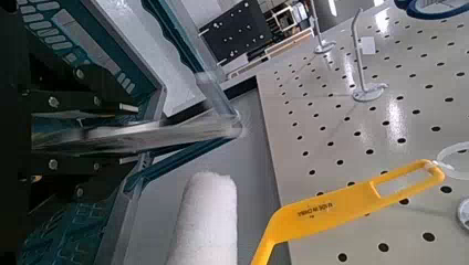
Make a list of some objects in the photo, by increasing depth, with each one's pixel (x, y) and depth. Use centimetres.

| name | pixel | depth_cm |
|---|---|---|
| yellow plastic handle | [311, 215] | 13.7 |
| white towel roll | [206, 226] | 14.2 |
| teal plastic crate | [73, 235] | 21.4 |
| white metal hook | [368, 92] | 28.8 |
| white metal hook | [323, 46] | 43.0 |

